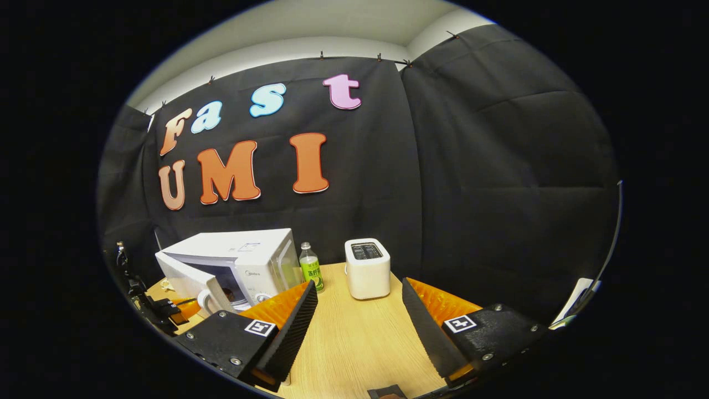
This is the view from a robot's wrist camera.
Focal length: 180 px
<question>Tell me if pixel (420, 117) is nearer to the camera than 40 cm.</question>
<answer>no</answer>
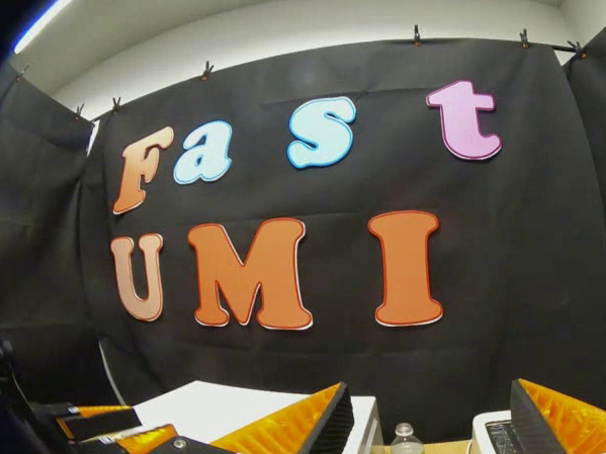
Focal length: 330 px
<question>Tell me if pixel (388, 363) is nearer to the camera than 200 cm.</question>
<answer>yes</answer>
